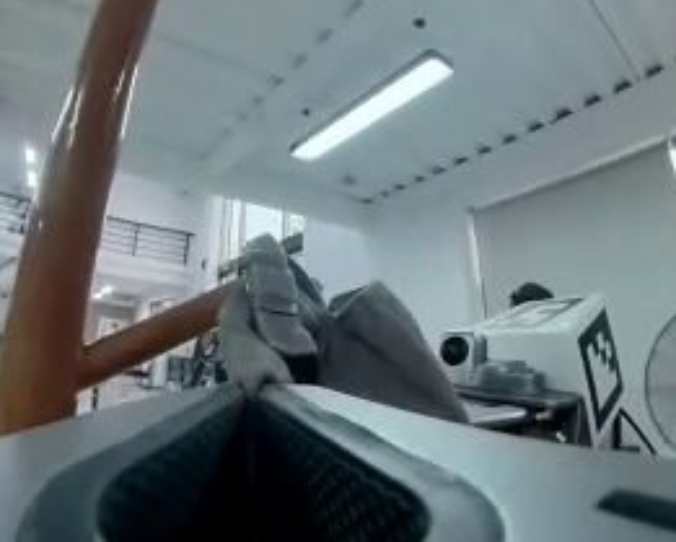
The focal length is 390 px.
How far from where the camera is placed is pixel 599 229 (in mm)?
2943

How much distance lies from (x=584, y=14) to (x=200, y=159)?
9.890 ft

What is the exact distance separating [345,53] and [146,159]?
1961mm

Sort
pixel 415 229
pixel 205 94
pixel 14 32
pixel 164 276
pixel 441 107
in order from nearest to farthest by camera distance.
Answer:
1. pixel 14 32
2. pixel 205 94
3. pixel 441 107
4. pixel 415 229
5. pixel 164 276

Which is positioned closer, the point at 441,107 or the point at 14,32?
the point at 14,32

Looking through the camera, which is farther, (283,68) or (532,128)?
(532,128)

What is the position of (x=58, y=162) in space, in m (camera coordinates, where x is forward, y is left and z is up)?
(0.133, 0.117, 0.043)

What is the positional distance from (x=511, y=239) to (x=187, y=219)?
4341mm

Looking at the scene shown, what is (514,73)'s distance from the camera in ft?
7.529

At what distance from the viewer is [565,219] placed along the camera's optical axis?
3.123 m

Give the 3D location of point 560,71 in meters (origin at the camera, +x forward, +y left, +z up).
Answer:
(2.260, -1.507, 1.209)

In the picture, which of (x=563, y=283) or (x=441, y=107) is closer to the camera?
(x=441, y=107)

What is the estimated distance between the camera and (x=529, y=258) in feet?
11.081

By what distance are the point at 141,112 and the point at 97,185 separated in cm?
289.8

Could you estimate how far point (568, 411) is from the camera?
17.7 centimetres

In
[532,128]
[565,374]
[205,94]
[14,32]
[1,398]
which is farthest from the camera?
[532,128]

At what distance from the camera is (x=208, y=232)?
5741 millimetres

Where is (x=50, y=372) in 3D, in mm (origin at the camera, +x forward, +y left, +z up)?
(122, 104, -43)

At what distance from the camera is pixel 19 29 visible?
1.470 metres

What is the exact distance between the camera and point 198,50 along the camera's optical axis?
1.895 meters

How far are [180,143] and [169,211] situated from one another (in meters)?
2.663

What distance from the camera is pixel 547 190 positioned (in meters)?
3.200

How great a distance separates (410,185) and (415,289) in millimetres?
1059
